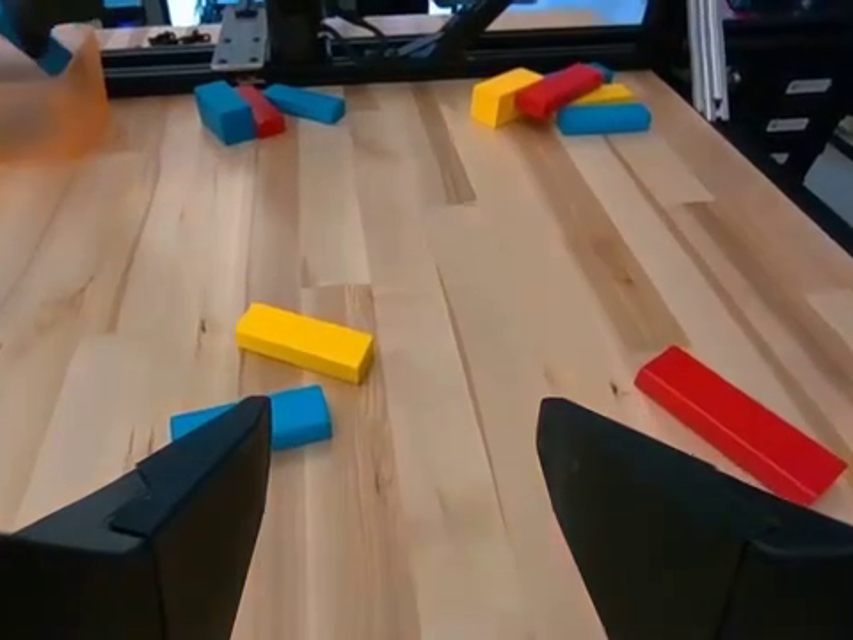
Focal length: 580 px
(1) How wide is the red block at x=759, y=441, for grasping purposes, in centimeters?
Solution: 3.0 centimeters
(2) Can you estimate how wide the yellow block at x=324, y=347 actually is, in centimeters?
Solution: 2.8 centimeters
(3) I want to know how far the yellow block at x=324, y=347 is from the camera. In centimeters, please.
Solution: 30.8 centimeters
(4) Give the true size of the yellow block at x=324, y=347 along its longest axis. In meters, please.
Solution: 0.077 meters
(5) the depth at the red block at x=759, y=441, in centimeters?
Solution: 26.3 centimeters
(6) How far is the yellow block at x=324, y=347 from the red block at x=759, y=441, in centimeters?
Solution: 21.2 centimeters
